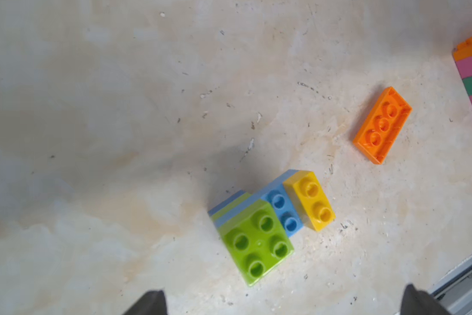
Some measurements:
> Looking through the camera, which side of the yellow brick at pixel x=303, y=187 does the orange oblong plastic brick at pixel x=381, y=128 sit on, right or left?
right
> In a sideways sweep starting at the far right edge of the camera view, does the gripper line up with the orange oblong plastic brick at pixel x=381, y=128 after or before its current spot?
before
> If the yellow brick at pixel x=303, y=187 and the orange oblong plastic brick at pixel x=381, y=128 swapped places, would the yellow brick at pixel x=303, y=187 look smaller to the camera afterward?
yes
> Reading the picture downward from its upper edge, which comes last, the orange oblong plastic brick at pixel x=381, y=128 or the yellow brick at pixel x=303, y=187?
the yellow brick
